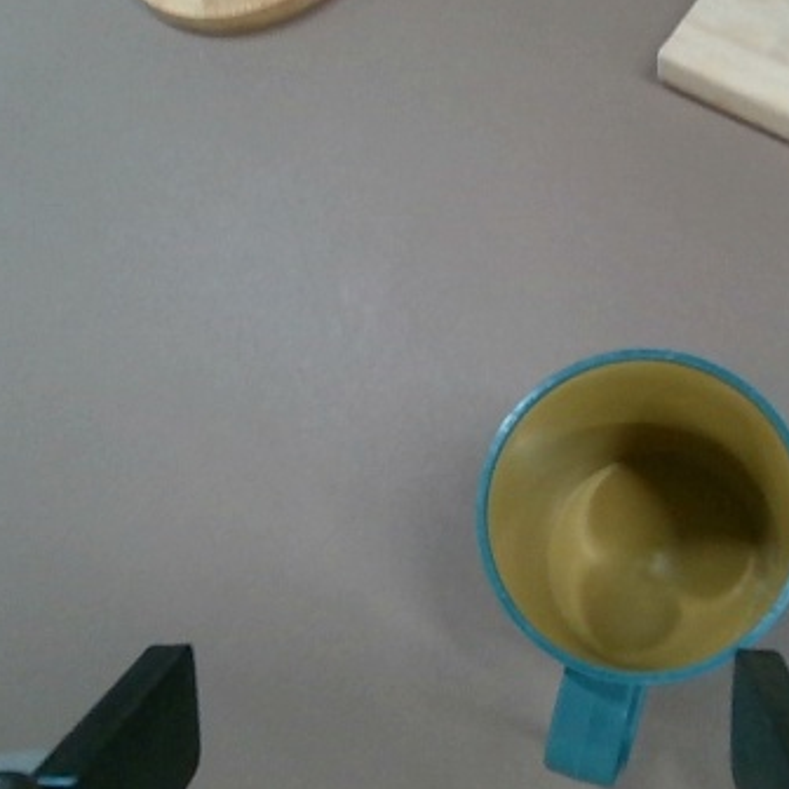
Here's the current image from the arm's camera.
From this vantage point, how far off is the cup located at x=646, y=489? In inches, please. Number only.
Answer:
12.5
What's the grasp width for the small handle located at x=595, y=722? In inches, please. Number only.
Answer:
0.8
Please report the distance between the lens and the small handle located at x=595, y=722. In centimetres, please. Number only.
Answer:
21.9
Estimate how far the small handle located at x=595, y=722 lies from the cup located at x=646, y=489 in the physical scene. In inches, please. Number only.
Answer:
4.3
